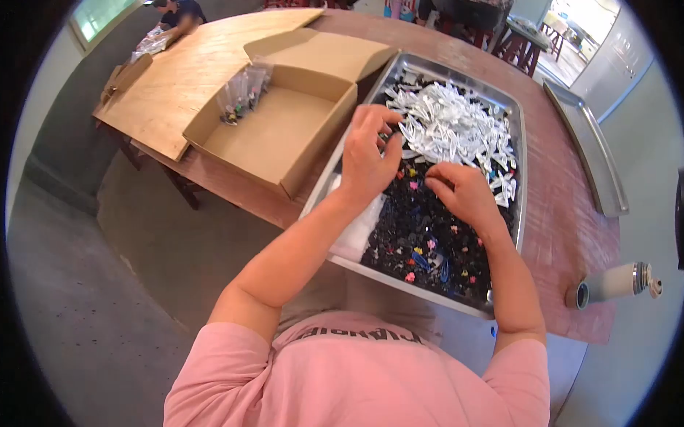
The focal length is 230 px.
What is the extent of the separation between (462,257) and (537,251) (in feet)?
0.720

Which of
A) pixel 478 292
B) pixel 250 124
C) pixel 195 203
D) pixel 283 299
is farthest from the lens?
pixel 195 203

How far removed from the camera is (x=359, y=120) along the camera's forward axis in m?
0.266

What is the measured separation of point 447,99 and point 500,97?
0.295 meters

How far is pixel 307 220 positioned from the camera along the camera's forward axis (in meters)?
0.293

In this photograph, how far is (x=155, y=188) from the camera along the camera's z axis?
4.467ft

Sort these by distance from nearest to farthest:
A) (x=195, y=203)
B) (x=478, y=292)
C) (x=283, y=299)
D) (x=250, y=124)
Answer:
(x=283, y=299) < (x=478, y=292) < (x=250, y=124) < (x=195, y=203)

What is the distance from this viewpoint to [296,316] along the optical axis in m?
0.476

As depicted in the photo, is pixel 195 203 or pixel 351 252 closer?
pixel 351 252

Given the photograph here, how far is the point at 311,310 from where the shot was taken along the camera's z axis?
1.617ft

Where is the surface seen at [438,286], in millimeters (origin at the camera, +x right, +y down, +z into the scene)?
(168, 128, 351)

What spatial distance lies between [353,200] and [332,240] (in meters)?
0.061

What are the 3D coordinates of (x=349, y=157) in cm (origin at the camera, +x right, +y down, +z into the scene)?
(0.9, -6.9, 27.1)

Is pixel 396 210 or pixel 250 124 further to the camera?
pixel 250 124

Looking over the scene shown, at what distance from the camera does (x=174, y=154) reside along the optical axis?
0.437 metres

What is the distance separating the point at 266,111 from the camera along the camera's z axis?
50.4 cm

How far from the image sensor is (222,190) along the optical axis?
441 millimetres

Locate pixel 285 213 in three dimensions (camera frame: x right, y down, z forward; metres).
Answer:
(-0.108, 0.000, 0.416)

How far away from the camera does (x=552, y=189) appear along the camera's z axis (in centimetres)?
38.9

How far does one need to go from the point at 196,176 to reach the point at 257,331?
15.73 inches

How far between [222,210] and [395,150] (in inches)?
75.33

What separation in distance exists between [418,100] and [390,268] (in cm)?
35.9
